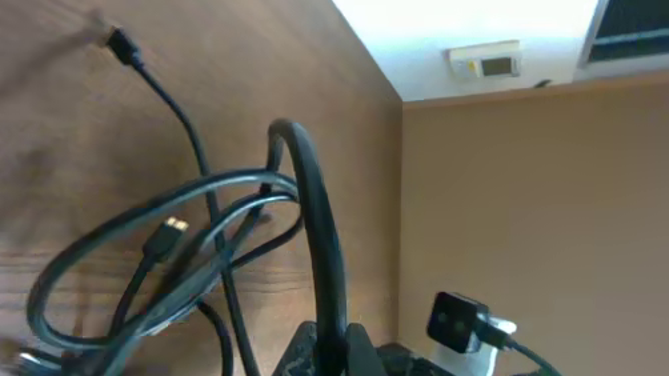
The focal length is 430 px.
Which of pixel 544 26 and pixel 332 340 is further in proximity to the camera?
pixel 544 26

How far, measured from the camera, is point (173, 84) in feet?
1.128

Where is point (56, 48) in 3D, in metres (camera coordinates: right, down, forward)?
(-0.164, -0.082, 0.257)

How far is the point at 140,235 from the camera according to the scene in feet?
1.012

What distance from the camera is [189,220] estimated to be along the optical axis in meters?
0.354

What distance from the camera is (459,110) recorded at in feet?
3.285

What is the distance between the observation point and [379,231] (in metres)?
0.837

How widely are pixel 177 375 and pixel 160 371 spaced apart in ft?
0.065

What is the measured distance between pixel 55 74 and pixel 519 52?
0.725m

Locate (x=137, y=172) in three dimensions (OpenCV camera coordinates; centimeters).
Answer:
(-14.0, -1.1, 30.9)

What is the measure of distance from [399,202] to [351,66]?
1.232ft

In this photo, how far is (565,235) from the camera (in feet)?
2.859

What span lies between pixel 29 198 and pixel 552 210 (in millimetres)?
900

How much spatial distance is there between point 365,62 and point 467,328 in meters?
0.551

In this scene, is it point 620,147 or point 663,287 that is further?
point 620,147

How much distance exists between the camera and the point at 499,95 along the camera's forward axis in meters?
0.974

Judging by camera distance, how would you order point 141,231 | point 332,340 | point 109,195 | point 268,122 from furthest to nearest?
point 268,122 > point 141,231 > point 109,195 > point 332,340

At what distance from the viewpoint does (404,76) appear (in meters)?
0.908

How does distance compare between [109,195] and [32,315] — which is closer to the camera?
[32,315]

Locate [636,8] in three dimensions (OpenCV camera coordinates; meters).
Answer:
(0.517, -0.307, 0.730)

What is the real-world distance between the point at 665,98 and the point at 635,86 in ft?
0.194

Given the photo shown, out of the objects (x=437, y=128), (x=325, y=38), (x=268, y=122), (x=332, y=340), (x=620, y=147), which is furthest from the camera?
(x=437, y=128)

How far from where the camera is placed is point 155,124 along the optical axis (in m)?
0.325
